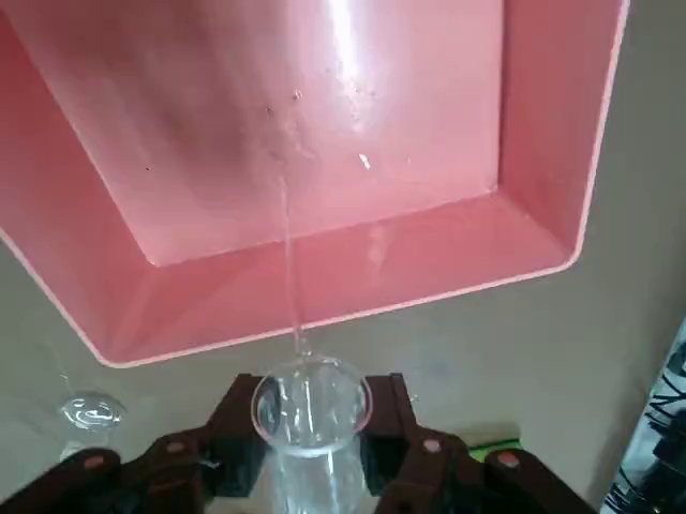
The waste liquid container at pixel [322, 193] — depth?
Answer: 0.328 meters
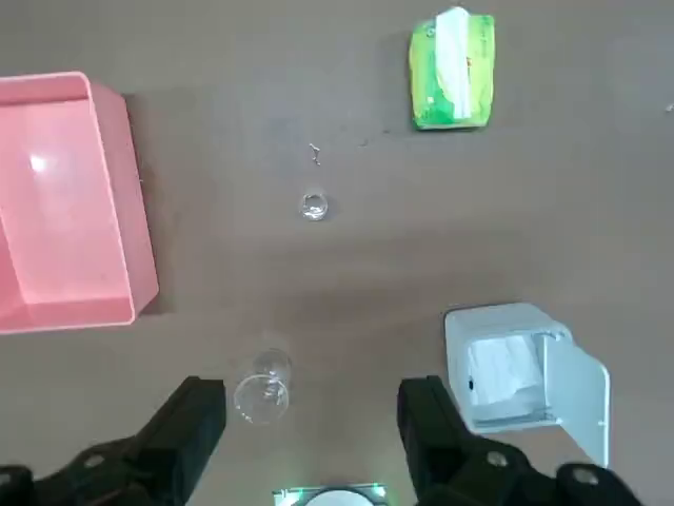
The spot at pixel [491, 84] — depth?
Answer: 0.537 meters
